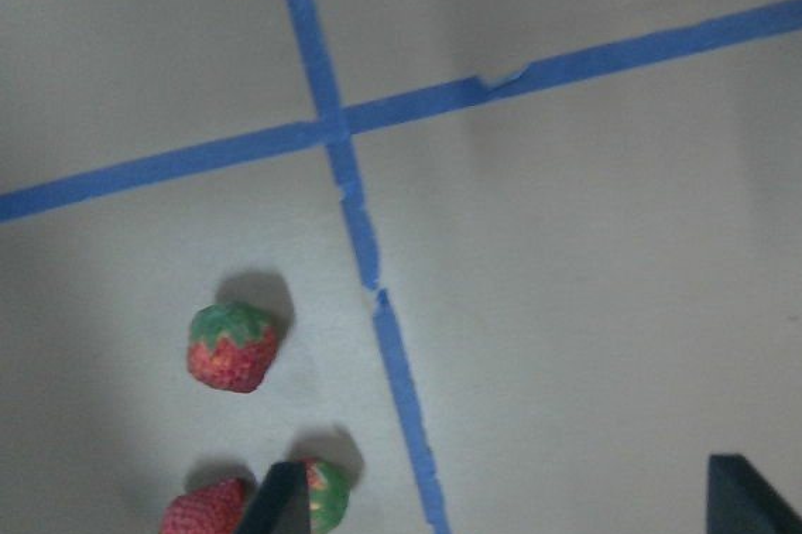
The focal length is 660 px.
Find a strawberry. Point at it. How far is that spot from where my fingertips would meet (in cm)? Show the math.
Where the fingertips would meet: pixel (503, 474), depth: about 16.0 cm
Strawberry: pixel (233, 335), depth: about 23.0 cm
Ahead = object depth - fingertip depth = 23.0 - 16.0 = 7.0 cm
Right of the fingertips: about -8.9 cm
Down from the fingertips: about -2.4 cm
Total distance = sqrt(ahead^2 + right^2 + down^2) = sqrt(7.0^2 + (-8.9)^2 + (-2.4)^2) = 11.6 cm
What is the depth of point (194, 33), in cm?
22.6
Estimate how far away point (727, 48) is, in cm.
21.9
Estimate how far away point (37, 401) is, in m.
0.27
